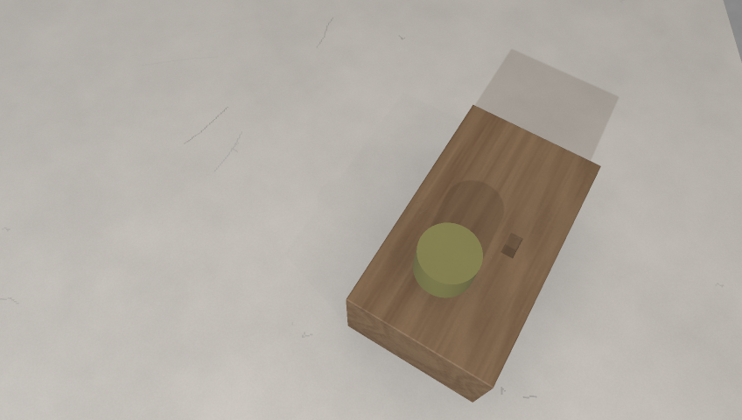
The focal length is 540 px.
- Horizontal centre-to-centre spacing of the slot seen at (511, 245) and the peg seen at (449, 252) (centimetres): 3 cm
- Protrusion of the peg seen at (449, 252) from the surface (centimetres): 2 cm
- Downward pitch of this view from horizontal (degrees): 63°
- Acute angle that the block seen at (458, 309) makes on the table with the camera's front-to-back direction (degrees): 29°
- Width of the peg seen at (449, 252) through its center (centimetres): 3 cm
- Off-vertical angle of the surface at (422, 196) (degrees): 90°
